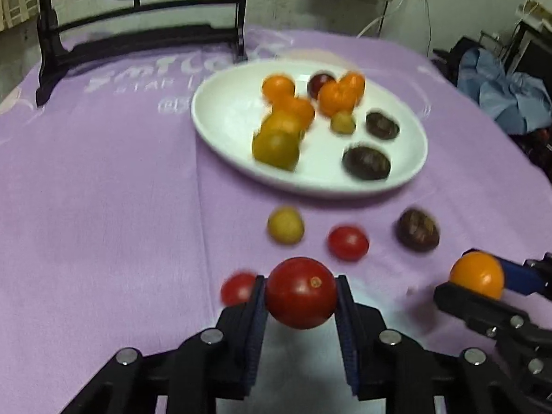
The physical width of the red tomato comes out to 1 inch.
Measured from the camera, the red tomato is 4 inches away.
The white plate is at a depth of 11 inches.
